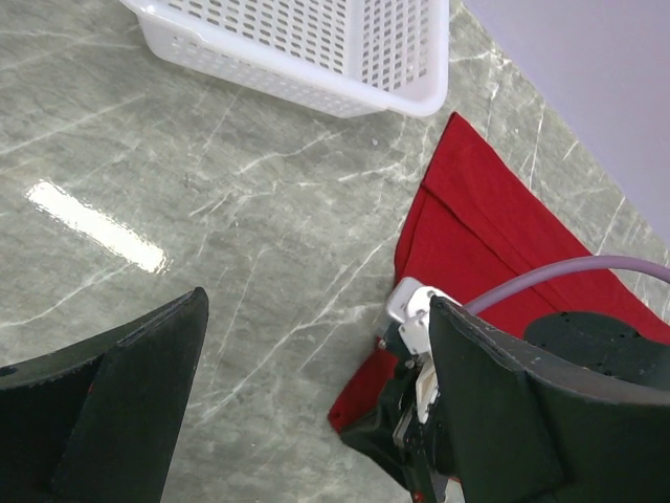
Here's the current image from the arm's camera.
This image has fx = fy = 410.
<question>how far forward must the claw go to be level with the basket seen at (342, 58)
Answer in mm.</question>
<answer>344</answer>
<question>If the gripper were to line up with the basket, would it shift left or right?</question>
<answer>right</answer>
